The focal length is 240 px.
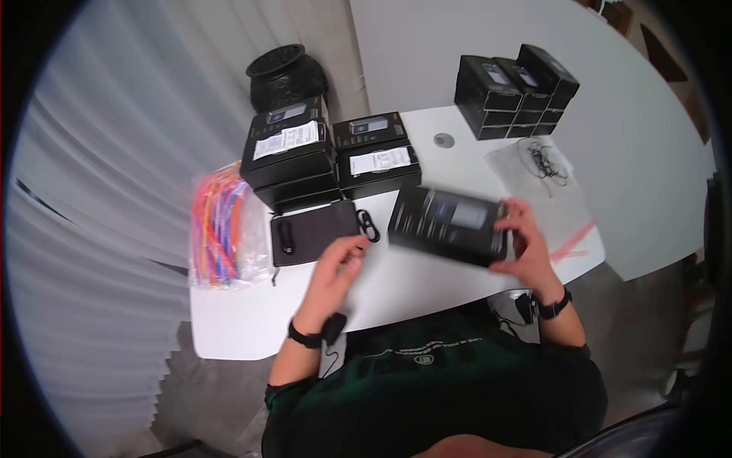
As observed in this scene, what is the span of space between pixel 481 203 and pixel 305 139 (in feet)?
1.052

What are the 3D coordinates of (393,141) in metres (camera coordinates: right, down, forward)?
(0.068, -0.214, 0.527)

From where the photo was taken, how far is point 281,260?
1.615 feet

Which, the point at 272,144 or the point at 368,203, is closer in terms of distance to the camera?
the point at 272,144

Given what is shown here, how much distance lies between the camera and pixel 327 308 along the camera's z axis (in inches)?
13.42

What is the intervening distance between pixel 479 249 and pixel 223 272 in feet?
1.834

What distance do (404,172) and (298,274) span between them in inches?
12.84

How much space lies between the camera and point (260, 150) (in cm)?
40.0

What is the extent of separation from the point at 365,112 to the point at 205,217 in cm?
131.4

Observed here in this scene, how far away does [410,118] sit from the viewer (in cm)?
62.7

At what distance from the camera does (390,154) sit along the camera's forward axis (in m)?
0.506

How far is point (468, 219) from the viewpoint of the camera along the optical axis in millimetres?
326

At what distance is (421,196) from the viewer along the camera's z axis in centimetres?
35.2

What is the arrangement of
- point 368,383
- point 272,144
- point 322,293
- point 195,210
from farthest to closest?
point 195,210, point 272,144, point 322,293, point 368,383

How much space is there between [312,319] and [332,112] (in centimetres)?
126.5

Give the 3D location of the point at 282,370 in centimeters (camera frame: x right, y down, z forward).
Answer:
(-15.4, 25.9, 36.4)

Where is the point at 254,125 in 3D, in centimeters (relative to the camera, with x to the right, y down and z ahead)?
(-25.7, -24.8, 46.5)

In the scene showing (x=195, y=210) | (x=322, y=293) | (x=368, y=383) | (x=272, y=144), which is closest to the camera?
(x=368, y=383)

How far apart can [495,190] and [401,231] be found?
33.0cm

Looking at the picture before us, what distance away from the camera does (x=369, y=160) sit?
507 millimetres

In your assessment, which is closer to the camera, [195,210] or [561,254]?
[561,254]

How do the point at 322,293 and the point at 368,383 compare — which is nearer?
the point at 368,383

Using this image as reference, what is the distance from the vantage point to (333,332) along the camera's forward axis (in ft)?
1.297
